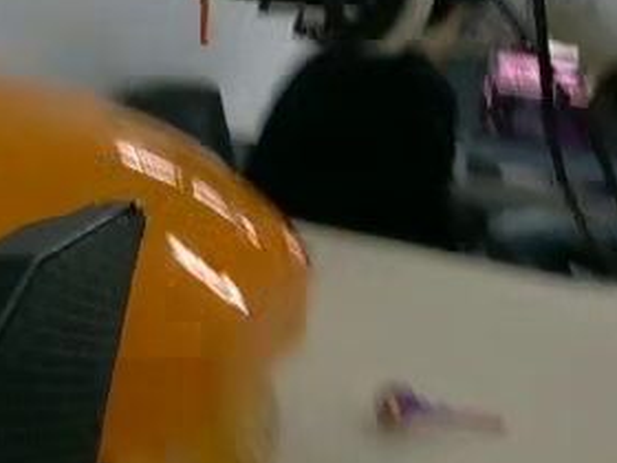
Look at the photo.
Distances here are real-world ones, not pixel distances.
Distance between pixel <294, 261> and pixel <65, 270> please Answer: 6.6 inches
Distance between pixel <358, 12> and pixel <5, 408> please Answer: 14.7 inches
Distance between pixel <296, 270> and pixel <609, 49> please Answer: 10.7 inches
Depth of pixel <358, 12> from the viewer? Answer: 16.4 inches
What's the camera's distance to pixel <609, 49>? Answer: 17.3 inches
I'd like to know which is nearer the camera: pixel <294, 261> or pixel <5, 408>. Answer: Pixel <5, 408>
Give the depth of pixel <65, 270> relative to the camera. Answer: 3.2 inches
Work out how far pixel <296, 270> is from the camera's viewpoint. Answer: 9.8 inches
